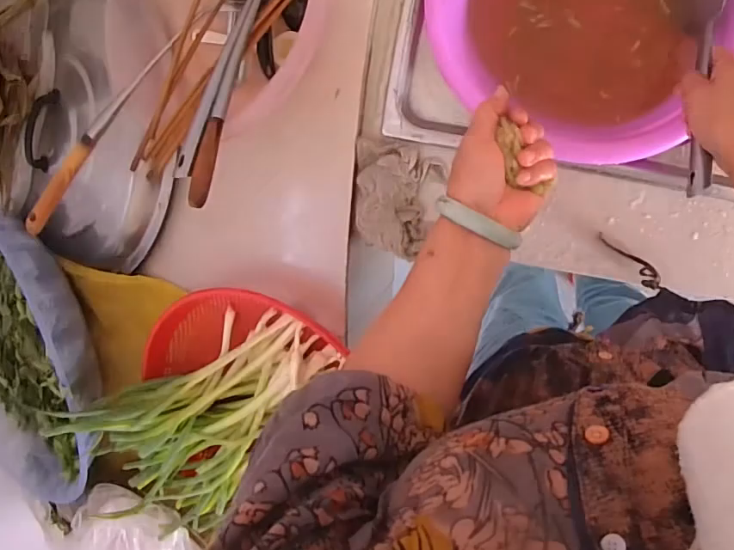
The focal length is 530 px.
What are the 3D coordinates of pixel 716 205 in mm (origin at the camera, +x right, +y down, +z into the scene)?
(356, -67, 456)

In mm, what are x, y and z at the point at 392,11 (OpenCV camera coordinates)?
(15, -278, 518)

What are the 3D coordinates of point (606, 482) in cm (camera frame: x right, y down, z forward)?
(9.8, 9.5, 20.3)

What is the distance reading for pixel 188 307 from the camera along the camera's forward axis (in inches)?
25.08

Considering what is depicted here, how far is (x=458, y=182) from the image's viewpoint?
1.338 ft

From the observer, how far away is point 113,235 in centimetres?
68.3

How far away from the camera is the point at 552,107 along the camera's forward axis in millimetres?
545

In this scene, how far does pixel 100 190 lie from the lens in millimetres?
651

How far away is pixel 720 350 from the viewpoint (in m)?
0.358

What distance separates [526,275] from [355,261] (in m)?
0.383

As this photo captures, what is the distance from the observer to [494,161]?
0.401 meters

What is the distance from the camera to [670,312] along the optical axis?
1.470 ft

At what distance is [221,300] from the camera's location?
641 mm
